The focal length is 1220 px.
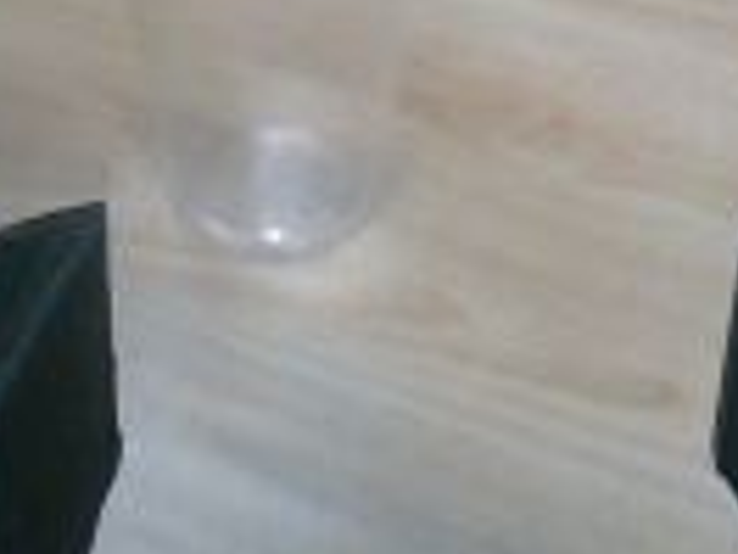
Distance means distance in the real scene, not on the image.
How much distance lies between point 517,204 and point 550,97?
0.121 ft

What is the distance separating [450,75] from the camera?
1.010ft

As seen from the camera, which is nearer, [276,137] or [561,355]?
[276,137]

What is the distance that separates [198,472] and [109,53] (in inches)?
4.88

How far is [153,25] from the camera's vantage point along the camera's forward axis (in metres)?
0.216

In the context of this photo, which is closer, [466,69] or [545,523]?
[545,523]

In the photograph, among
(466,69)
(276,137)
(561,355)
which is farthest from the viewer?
(466,69)

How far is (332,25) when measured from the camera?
0.690 feet

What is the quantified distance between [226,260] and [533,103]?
89mm

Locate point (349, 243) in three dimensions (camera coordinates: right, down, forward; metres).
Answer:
(-0.005, -0.008, 0.274)

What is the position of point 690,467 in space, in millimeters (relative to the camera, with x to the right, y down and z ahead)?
(62, 37, 243)

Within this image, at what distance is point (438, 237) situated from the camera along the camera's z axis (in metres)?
0.276

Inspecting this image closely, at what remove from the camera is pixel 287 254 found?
268 millimetres

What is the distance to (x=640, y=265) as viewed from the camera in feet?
0.897

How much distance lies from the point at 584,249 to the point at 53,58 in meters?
0.142

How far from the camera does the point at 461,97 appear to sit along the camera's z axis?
303mm

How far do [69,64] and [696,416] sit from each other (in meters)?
0.174

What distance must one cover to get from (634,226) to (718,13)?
0.081m

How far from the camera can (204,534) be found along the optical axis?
0.756 feet

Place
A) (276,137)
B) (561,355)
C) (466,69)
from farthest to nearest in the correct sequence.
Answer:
(466,69)
(561,355)
(276,137)

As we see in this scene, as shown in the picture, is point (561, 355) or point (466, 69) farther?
point (466, 69)

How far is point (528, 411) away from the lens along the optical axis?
0.249m

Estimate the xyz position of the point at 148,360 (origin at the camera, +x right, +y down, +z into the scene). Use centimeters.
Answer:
(-4.7, 1.7, 25.3)
